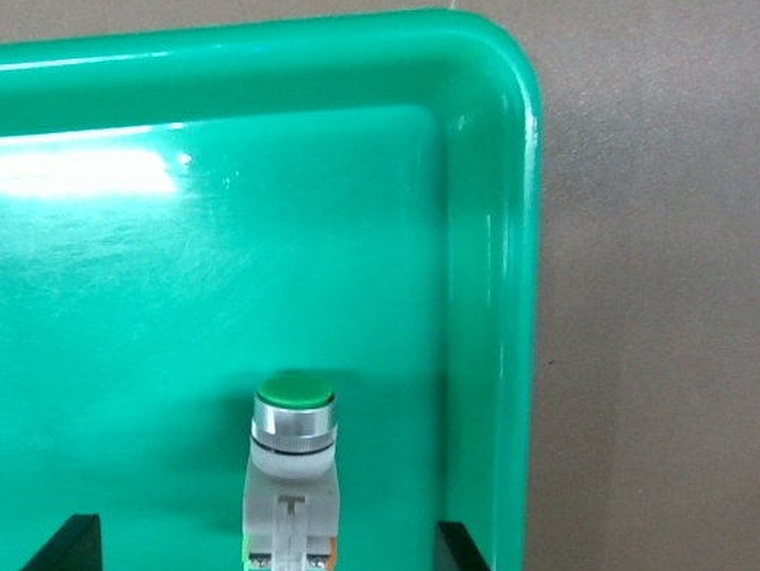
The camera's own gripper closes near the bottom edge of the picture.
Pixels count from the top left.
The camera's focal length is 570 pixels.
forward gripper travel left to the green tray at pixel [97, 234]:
1.2 inches
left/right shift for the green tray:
Left by 2.3 inches
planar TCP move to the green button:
Right by 0.2 inches / up by 1.7 inches
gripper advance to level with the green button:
0.9 inches
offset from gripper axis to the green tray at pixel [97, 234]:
Left by 2.3 inches / up by 3.7 inches
